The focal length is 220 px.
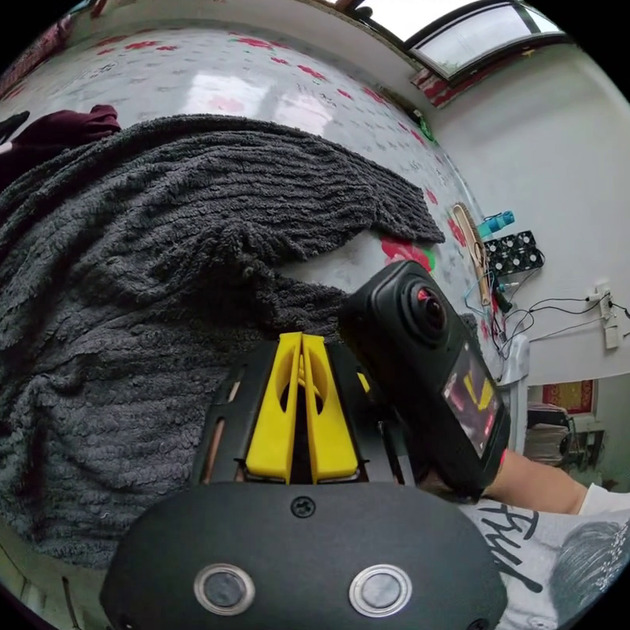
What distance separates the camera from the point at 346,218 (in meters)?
0.389

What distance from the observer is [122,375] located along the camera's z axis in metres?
0.176

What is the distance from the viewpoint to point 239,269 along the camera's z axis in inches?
8.74

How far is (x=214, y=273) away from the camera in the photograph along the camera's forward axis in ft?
0.710

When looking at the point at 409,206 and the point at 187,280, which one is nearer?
the point at 187,280

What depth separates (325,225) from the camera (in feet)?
1.230

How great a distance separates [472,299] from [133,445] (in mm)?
1047

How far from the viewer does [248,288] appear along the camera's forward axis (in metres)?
0.249

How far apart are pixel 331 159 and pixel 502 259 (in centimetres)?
135.2

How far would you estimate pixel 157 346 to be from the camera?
0.203m

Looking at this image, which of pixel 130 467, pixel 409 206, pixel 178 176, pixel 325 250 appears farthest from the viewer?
pixel 409 206

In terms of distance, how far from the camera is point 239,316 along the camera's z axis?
0.848ft

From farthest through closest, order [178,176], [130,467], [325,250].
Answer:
[325,250]
[178,176]
[130,467]

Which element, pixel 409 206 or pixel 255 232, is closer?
pixel 255 232

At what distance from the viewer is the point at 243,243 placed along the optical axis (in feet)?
0.735

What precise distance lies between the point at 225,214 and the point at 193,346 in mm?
183

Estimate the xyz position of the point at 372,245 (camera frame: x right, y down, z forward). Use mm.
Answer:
(125, -152, 464)

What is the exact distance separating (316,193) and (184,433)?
1.430 feet

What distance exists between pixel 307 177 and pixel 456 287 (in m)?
0.615

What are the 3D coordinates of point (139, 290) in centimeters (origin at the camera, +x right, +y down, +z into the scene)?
(-19.1, -3.1, 19.7)

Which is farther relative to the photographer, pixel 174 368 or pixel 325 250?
pixel 325 250

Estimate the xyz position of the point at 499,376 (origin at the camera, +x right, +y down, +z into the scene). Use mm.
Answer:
(915, 280, 842)

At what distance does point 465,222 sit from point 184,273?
48.53 inches
